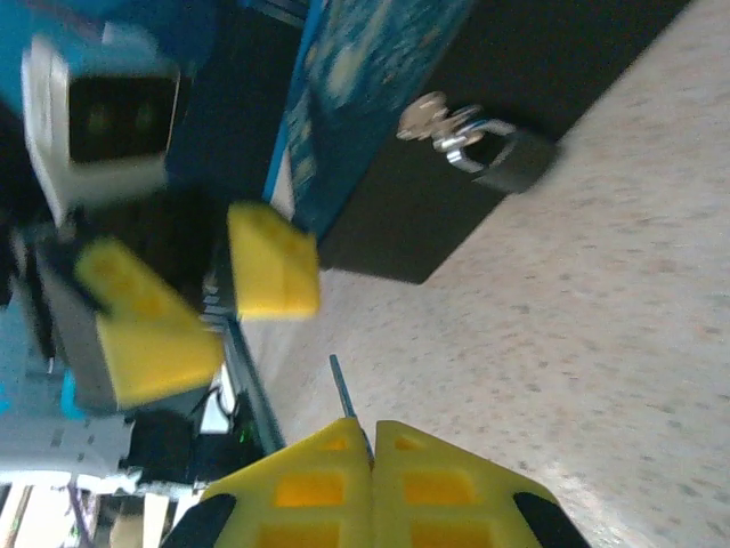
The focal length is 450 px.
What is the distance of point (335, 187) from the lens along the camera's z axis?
0.241 meters

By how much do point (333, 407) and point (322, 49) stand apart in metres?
0.281

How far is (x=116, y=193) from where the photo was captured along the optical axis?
19.0cm

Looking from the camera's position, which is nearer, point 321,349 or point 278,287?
point 278,287

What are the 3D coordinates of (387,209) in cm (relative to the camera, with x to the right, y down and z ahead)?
(1.1, -3.6, 23.5)

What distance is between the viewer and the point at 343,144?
241 mm

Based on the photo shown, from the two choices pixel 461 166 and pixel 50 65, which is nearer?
pixel 50 65

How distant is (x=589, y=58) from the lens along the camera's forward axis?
0.612 feet

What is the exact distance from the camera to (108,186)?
185 mm

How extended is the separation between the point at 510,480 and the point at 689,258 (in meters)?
0.140

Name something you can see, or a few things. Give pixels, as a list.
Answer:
- key [340, 388]

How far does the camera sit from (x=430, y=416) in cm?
27.4

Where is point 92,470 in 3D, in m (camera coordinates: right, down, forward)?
(-0.270, 0.190, 0.436)

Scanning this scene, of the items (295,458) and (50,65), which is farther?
(50,65)

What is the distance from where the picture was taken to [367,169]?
8.36 inches

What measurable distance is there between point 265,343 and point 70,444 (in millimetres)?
238

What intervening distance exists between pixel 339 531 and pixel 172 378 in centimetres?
11.2

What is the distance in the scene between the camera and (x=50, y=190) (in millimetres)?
179
